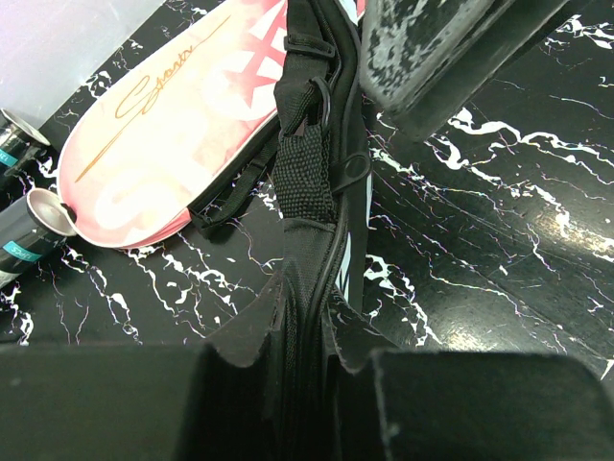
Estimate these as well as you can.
farther from lens, the surface at (585, 157) or the surface at (17, 308): The surface at (17, 308)
the surface at (433, 254) depth value: 13 inches
camera range to the surface at (567, 125): 13 inches
measured distance the surface at (433, 254) to the surface at (585, 157): 6 inches
